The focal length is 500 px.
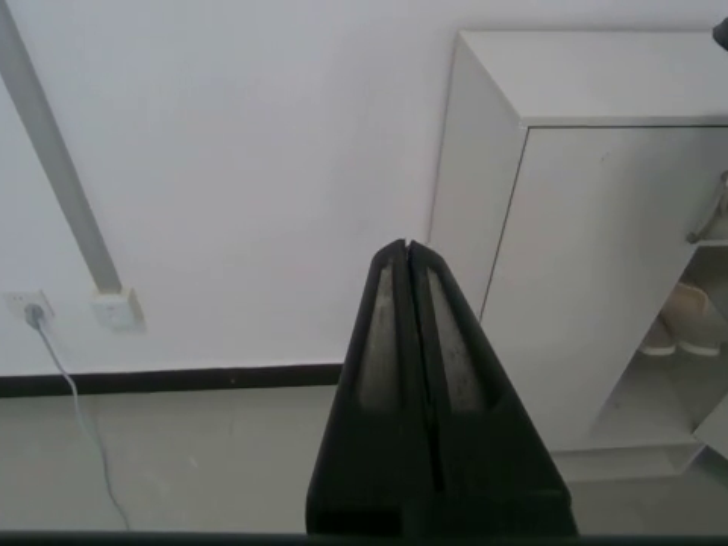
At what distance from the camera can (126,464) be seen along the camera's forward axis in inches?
44.60

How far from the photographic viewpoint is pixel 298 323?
3.775 feet

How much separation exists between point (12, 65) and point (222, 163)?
0.32m

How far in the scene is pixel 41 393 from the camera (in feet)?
4.05

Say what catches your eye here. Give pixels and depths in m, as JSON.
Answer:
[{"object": "open cabinet", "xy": [596, 91], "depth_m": 0.552}]

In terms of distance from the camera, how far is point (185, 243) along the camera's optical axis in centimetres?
96.9

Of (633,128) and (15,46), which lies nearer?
(633,128)

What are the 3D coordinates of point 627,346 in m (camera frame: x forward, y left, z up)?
(0.787, -0.421, -0.118)

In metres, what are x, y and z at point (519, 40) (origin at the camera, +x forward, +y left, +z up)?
(0.702, -0.220, 0.329)

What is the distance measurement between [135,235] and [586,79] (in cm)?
80.2

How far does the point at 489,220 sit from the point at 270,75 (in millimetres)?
411

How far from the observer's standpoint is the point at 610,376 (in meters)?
0.84

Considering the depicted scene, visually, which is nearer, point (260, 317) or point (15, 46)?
point (15, 46)

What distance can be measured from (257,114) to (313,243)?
0.924ft

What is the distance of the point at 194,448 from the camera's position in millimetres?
1164

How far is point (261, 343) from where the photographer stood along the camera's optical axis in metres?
1.19

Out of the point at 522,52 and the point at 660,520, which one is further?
the point at 660,520

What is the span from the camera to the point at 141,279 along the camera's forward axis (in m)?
1.02
